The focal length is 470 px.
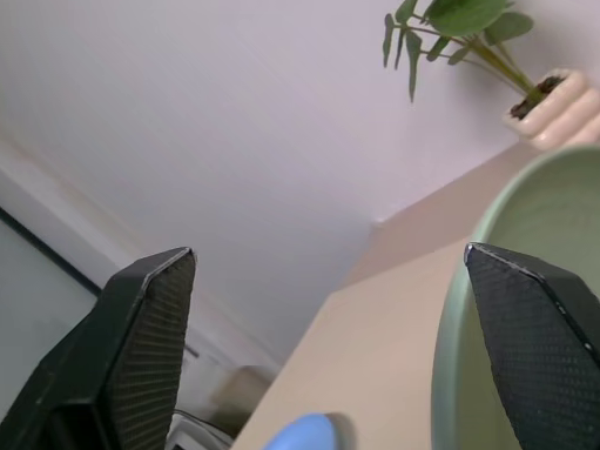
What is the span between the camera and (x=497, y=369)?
0.298 ft

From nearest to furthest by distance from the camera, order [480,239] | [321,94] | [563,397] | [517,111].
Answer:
[563,397]
[480,239]
[517,111]
[321,94]

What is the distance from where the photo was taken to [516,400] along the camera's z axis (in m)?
0.083

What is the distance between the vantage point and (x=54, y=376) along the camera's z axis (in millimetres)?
59

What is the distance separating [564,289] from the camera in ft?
0.242

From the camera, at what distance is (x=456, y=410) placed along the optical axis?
10.3 cm

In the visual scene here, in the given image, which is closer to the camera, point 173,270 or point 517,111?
point 173,270

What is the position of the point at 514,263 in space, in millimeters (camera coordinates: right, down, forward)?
(39, 7, 85)

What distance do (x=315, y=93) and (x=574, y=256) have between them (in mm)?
721

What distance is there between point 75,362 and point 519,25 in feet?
2.110

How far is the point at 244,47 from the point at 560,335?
2.815 ft

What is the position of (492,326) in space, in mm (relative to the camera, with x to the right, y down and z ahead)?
(39, 20, 93)

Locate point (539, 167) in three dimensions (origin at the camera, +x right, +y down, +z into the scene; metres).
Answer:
(0.079, -0.019, 0.153)

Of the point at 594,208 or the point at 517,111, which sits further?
the point at 517,111

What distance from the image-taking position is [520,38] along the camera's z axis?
624mm

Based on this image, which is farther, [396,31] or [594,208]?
[396,31]

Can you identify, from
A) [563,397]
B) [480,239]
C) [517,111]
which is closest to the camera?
[563,397]

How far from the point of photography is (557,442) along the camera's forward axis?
0.070m

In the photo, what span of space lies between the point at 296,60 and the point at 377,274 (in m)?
0.395

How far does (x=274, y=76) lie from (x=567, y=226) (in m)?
0.760

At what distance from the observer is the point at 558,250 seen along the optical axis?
161 millimetres

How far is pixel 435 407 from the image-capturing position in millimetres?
105
